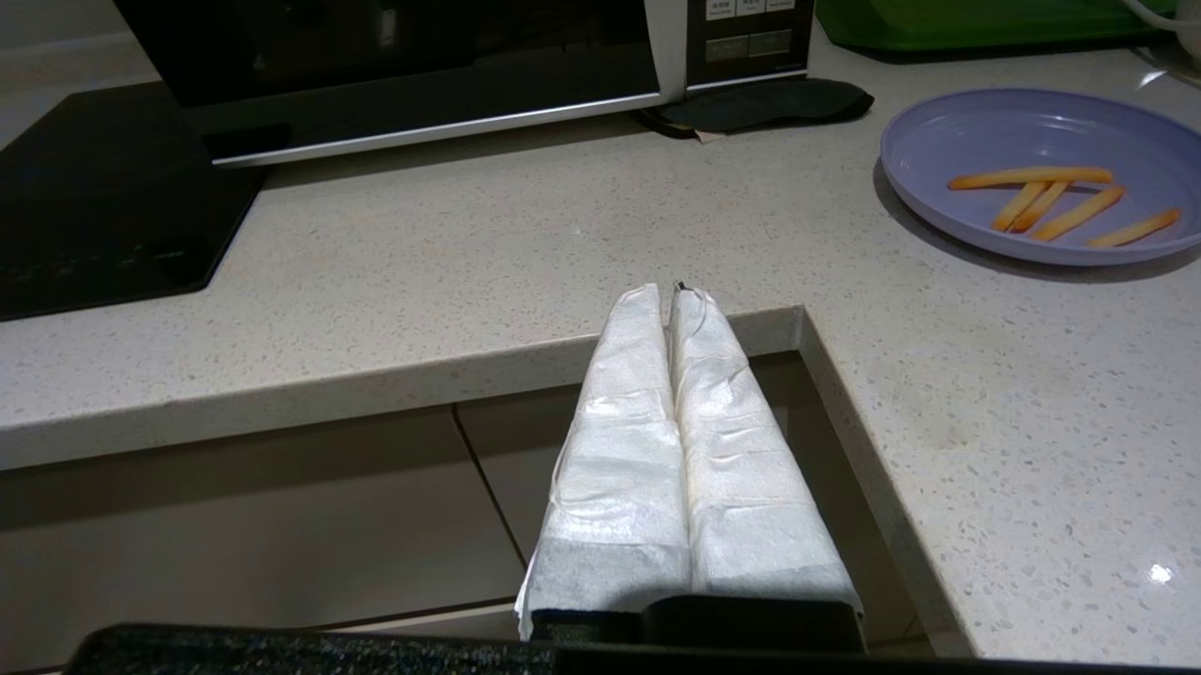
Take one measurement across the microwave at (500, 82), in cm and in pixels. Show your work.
Real size: about 43.6 cm
Endpoints: (165, 82), (744, 82)
Size in pixels = 744 - 165 = 579 px
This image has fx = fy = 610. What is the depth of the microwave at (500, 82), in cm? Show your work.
Distance from the camera = focal length * real size / size in pixels = 610 * 43.6 / 579 = 45.9 cm
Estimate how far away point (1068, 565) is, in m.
0.231
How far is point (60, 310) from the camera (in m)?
0.419
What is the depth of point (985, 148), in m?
0.419
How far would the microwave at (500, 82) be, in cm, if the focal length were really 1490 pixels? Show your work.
Distance from the camera = focal length * real size / size in pixels = 1490 * 43.6 / 579 = 112.2 cm
